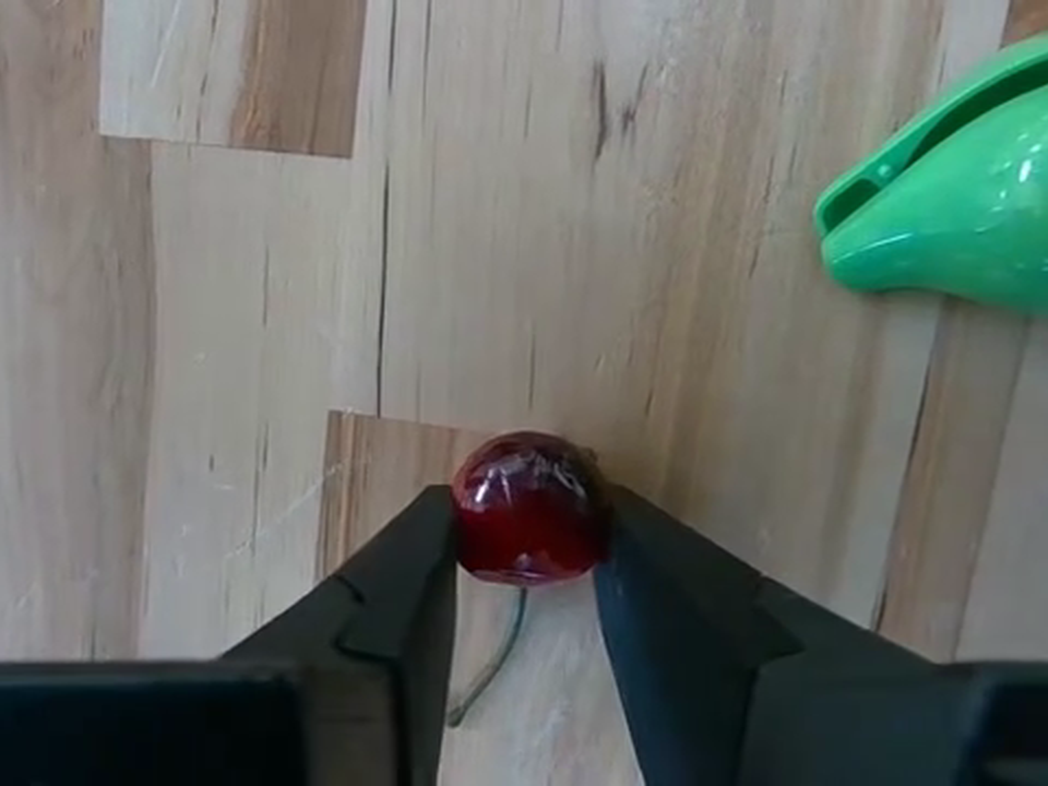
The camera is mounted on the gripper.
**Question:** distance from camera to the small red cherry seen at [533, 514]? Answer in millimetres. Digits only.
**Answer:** 91

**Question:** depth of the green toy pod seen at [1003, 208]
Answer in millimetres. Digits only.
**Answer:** 81

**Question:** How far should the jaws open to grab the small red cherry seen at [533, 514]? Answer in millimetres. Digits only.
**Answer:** 21

